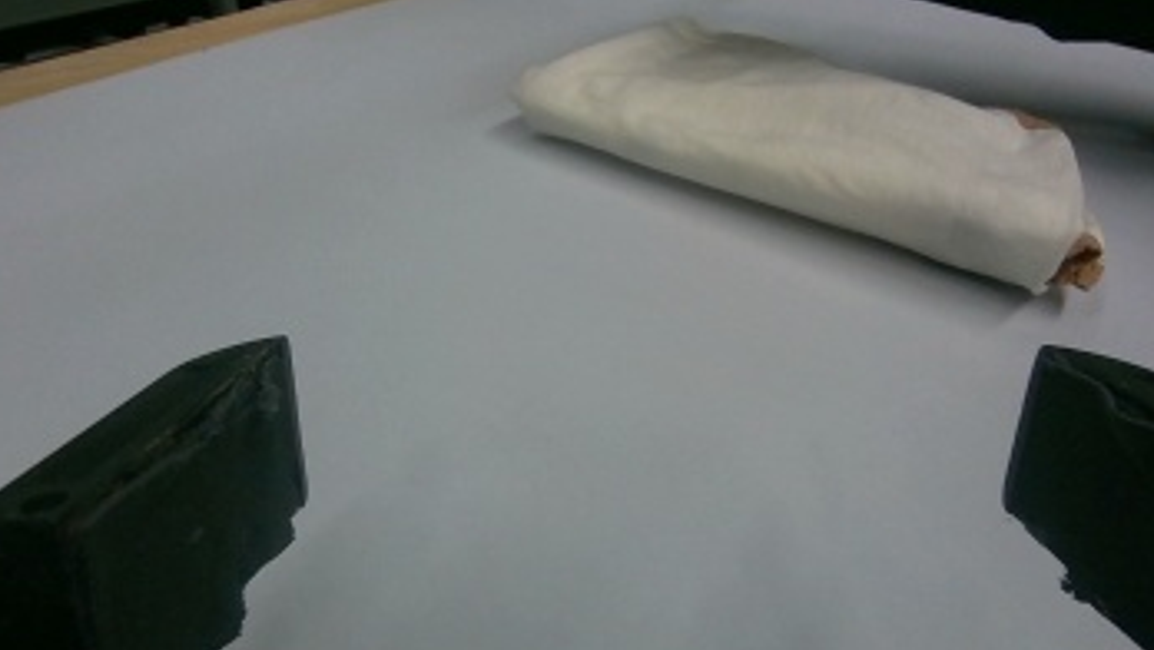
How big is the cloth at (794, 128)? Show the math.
Real span ≈ 21.6 cm
Opposite edges: (565, 55), (1099, 226)
Span in pixels = √((1099 - 565)² + (226 - 55)²) = 561 px
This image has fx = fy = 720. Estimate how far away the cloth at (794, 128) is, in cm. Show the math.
Depth = focal length · real span / span in pixels = 720 · 21.6 / 561 = 27.7 cm
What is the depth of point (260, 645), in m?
0.141
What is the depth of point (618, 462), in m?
0.179
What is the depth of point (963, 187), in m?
0.236
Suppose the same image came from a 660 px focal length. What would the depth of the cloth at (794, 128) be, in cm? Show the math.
Depth = focal length · real span / span in pixels = 660 · 21.6 / 561 = 25.4 cm
